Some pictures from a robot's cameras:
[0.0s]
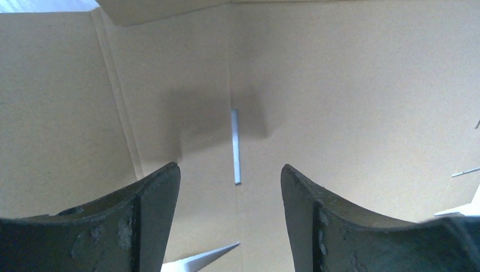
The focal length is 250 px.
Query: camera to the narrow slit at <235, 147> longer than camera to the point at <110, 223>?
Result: yes
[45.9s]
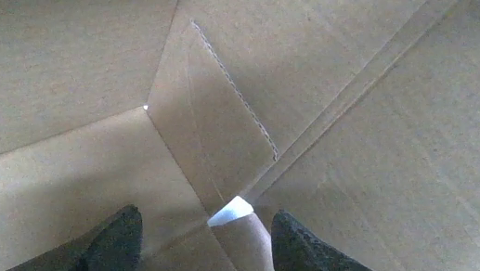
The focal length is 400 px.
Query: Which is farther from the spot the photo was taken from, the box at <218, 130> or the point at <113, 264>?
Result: the box at <218, 130>
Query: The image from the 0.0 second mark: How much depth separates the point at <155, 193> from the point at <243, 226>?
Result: about 9.0 cm
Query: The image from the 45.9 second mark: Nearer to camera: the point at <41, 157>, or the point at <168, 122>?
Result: the point at <41, 157>
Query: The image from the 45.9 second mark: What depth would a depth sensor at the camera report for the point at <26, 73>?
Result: about 11.3 cm
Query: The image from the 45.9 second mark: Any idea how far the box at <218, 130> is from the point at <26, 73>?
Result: about 6.3 cm
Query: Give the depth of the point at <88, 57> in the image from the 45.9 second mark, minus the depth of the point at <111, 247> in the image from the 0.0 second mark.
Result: 5.4 cm
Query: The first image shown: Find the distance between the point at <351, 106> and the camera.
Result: about 17.9 cm
